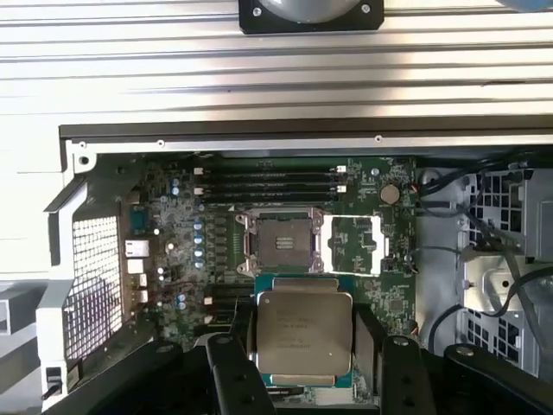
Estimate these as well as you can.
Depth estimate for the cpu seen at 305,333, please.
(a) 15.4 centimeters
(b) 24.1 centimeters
a

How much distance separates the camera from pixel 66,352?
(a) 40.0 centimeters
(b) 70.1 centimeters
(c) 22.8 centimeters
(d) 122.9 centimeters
c

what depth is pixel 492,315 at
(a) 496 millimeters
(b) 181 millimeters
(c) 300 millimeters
c

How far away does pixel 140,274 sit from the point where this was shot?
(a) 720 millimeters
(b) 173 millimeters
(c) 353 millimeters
c

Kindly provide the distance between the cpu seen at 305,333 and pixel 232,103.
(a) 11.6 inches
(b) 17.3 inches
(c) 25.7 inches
a

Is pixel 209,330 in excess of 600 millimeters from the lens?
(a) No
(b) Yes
a

